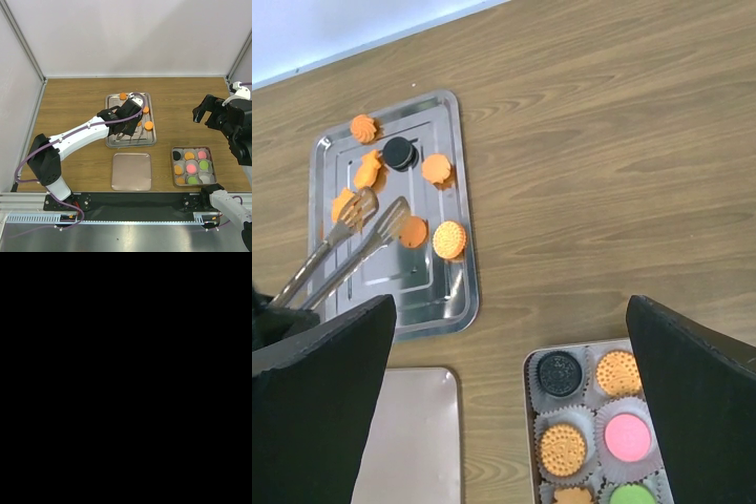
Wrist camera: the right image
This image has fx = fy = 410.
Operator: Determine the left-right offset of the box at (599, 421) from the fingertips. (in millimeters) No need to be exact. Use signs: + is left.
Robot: -93
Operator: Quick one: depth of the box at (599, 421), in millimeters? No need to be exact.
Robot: 416
